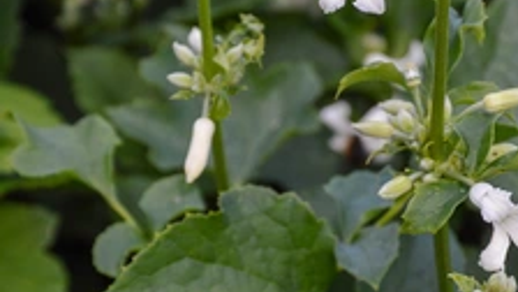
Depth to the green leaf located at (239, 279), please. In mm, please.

Estimated at 494 millimetres.

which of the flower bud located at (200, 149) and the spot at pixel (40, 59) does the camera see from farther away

The spot at pixel (40, 59), I'd say.

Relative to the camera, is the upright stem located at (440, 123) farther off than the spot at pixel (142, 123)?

No.

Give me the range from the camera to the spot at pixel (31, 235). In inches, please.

The spot at pixel (31, 235) sits about 26.1 inches away.

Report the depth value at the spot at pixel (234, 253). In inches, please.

It's about 19.4 inches away.

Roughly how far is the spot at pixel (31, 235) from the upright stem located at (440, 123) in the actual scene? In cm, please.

Just about 24.0 centimetres.

